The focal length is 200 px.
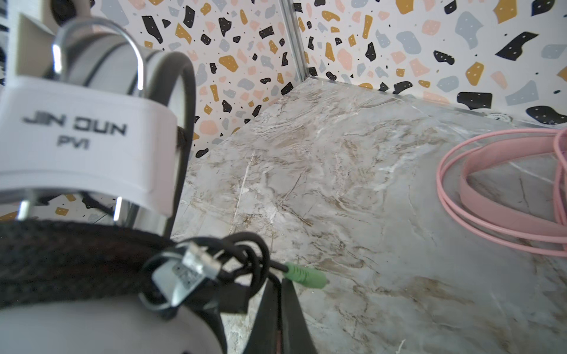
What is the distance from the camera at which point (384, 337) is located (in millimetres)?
231

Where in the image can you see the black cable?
(257, 245)

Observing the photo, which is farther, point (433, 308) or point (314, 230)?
point (314, 230)

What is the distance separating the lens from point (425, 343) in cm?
21.6

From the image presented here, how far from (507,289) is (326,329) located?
208 mm

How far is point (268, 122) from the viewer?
63.3cm

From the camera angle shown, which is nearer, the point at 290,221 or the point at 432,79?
the point at 290,221

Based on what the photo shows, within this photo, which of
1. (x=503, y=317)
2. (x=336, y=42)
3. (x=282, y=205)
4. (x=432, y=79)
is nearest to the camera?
(x=503, y=317)

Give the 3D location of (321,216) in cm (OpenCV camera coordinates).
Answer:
(7.6, 7.0, 35.6)

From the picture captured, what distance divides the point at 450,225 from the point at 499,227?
53 mm

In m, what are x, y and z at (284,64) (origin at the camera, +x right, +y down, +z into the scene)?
(0.019, -0.387, 0.739)

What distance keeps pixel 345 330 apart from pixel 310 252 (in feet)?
0.341

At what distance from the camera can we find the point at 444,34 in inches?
15.11

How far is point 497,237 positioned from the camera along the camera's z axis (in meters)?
0.254

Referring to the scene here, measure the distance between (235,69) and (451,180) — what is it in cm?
64.1

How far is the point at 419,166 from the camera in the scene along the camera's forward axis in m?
0.355

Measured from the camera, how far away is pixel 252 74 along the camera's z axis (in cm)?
69.7

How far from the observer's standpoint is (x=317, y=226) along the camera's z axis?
34.9cm
